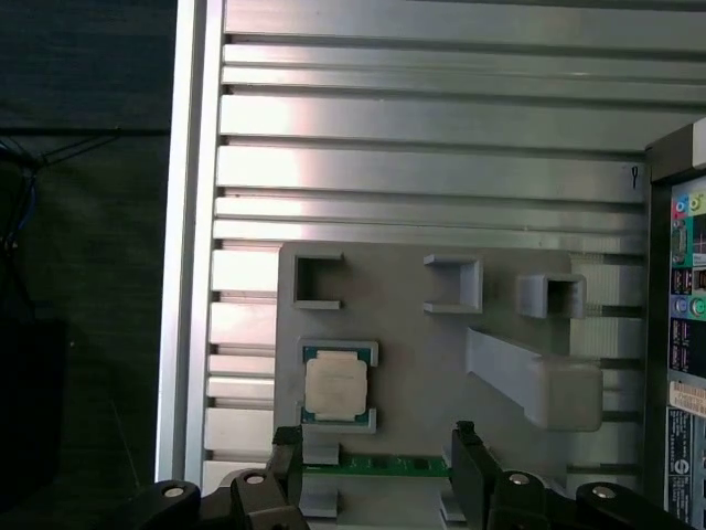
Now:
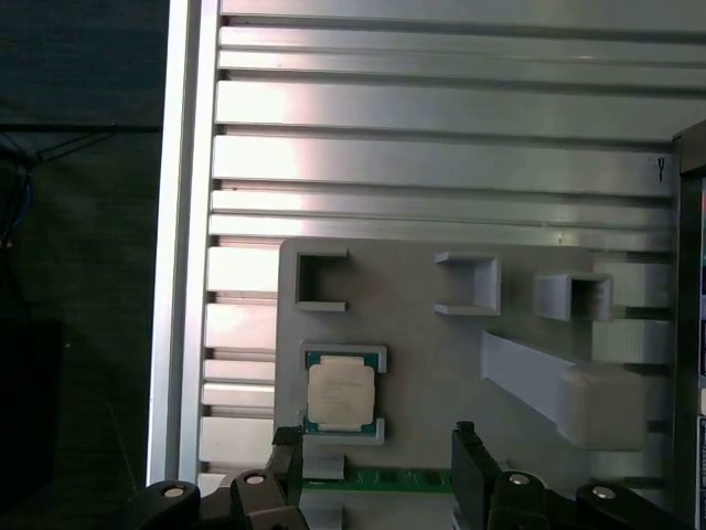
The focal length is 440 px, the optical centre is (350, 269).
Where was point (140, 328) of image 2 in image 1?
[143, 327]
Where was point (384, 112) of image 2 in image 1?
[376, 124]
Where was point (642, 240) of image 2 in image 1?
[617, 243]
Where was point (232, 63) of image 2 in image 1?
[235, 79]
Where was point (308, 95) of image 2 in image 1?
[308, 108]
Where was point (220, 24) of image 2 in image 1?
[223, 42]
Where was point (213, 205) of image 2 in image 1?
[217, 211]
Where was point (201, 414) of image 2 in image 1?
[206, 405]
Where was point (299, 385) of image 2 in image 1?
[297, 378]
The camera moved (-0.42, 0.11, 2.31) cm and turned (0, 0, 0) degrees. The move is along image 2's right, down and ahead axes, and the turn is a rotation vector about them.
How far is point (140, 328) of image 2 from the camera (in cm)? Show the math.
Same point in image 1: (143, 327)
Lens distortion: small
Without the rotation = (143, 327) rotated by (0, 0, 0) degrees = (143, 327)
Parallax in x = 143 − 140 = 3 px, too small to triangulate
Depth by eye ≈ 116.4 cm
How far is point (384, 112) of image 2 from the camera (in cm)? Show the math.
Same point in image 1: (376, 124)
Lens distortion: small
Without the rotation = (376, 124) rotated by (0, 0, 0) degrees = (376, 124)
Parallax in y = 124 − 112 = 12 px
Pixels from centre = 124 − 269 = -145 px
Depth = (focal length × move down − pixels from centre × move ahead) / parallax = (440 × 0.11 − (-145) × 2.31) / 12 = (48.4 − (-334.95)) / 12 = 383.35 / 12 = 31.9 cm
